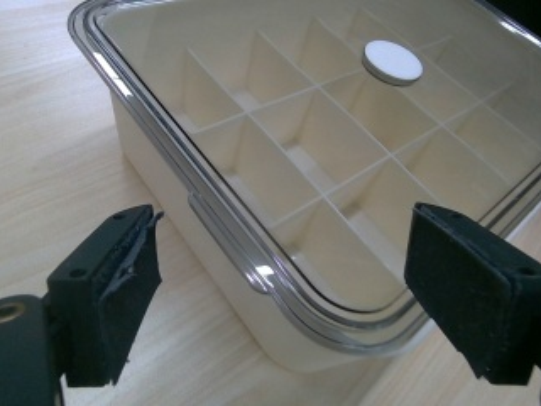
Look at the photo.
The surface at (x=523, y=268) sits 7.0 centimetres from the camera.
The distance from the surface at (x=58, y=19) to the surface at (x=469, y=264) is 32.5 centimetres.
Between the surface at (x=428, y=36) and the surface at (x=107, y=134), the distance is 28.1 centimetres.
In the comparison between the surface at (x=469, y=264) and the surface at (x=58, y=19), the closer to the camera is the surface at (x=469, y=264).
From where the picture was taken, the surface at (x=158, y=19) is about 19.3 centimetres away.
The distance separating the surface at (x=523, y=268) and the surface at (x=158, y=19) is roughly 19.8 centimetres.
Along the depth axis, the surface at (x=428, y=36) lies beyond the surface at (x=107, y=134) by 10.1 centimetres.
